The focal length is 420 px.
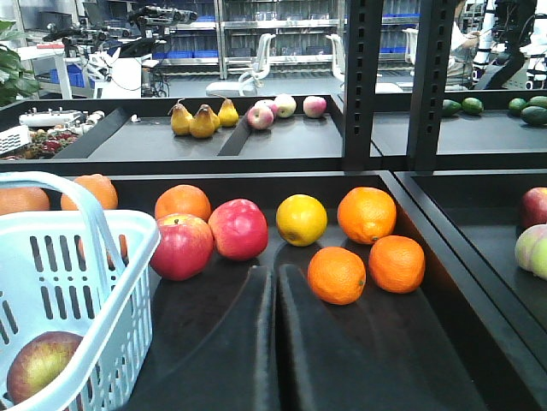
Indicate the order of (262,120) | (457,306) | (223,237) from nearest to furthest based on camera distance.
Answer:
(457,306) < (223,237) < (262,120)

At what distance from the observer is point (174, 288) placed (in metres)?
0.60

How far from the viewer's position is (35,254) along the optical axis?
1.592ft

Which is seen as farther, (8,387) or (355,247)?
(355,247)

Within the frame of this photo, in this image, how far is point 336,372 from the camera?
69mm

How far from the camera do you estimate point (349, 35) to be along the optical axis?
74.7 centimetres

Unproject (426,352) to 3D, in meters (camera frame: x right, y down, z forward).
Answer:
(0.166, 0.176, 0.483)

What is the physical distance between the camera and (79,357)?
0.28 metres

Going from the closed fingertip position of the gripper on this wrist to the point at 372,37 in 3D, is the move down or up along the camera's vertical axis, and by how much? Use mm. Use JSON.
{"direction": "up", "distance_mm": 309}

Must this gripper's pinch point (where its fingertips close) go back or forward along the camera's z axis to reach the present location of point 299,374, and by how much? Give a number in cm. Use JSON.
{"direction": "back", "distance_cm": 5.0}

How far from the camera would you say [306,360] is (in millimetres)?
73

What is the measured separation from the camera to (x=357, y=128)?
0.82 meters

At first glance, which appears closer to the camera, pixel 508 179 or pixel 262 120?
pixel 508 179

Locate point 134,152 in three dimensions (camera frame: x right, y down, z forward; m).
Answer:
(-0.400, -0.118, 1.183)

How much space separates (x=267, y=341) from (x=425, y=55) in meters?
0.78

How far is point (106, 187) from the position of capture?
77.3 centimetres

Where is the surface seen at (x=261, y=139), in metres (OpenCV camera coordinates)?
(-0.049, -0.169, 1.278)

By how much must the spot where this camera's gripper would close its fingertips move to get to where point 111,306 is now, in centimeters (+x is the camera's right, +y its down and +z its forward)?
(-12.7, 5.5, 20.4)

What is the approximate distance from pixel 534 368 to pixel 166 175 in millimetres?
666

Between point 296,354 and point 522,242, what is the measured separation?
0.64 metres

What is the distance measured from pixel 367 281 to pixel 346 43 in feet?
1.42

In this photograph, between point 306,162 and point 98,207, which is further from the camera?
point 306,162

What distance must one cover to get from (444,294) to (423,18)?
49.3 centimetres

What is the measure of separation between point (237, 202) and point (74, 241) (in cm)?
24.0

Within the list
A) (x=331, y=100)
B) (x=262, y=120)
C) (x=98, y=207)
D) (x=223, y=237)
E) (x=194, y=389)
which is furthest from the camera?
(x=331, y=100)

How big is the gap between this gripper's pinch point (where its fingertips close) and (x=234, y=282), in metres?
0.50

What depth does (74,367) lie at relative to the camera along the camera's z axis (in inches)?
10.66
